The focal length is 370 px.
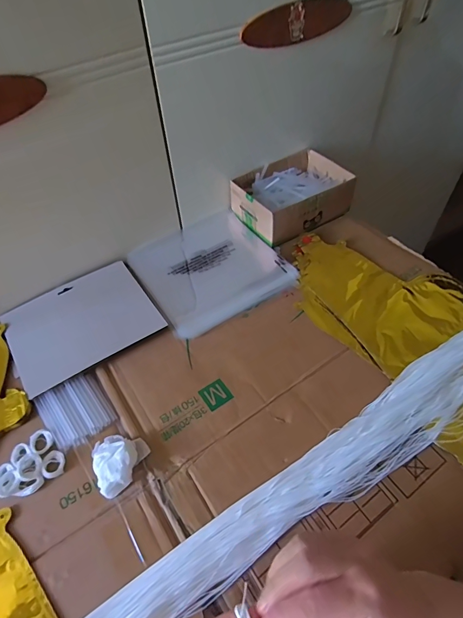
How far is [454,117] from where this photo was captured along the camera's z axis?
1.18 m

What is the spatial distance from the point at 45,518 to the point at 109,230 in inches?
17.84

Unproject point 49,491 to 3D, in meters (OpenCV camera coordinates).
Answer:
(-0.198, 0.198, 0.404)

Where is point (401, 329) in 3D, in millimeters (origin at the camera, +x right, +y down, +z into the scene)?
(241, 29, 525)

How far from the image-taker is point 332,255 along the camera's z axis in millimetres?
612

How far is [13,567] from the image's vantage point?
358 mm

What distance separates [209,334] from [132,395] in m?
0.13

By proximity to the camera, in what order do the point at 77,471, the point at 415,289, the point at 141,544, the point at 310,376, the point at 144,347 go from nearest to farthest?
1. the point at 141,544
2. the point at 77,471
3. the point at 310,376
4. the point at 144,347
5. the point at 415,289

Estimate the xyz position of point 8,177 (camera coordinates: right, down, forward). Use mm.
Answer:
(-374, -220, 623)

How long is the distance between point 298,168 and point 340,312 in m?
0.34

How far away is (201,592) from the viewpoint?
1.112ft

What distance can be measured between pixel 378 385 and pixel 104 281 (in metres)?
0.42

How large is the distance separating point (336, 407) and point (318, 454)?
0.07 metres

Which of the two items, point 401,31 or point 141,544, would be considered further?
point 401,31

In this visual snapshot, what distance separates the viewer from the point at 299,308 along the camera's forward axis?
0.55 m

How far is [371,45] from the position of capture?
66.8cm

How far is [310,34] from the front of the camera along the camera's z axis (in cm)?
55.9

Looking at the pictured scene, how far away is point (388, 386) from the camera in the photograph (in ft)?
1.51

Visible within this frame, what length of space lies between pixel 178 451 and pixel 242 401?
0.313ft

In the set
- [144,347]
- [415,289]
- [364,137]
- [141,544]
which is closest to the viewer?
[141,544]

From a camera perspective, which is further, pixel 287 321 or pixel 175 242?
pixel 175 242

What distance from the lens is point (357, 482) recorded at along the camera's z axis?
39.4 cm
